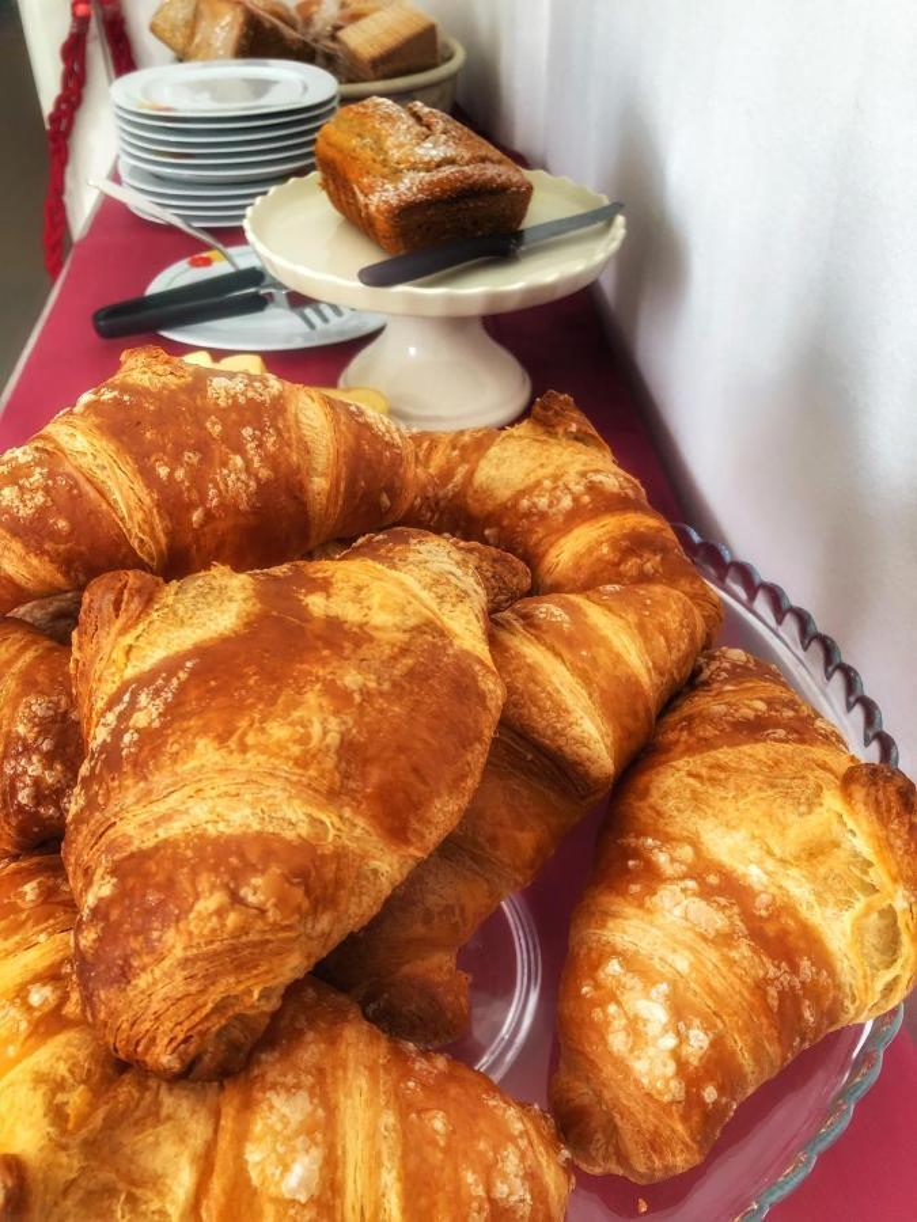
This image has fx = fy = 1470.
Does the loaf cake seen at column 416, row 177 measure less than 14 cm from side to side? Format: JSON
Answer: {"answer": true}
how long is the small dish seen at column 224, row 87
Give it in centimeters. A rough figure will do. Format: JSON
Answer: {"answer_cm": 22}
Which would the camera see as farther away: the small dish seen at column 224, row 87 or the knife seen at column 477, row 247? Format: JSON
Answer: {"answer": "small dish"}
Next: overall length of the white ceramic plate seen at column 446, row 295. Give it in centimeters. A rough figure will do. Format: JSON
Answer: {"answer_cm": 25}
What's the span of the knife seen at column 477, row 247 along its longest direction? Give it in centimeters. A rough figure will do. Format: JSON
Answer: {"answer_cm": 19}
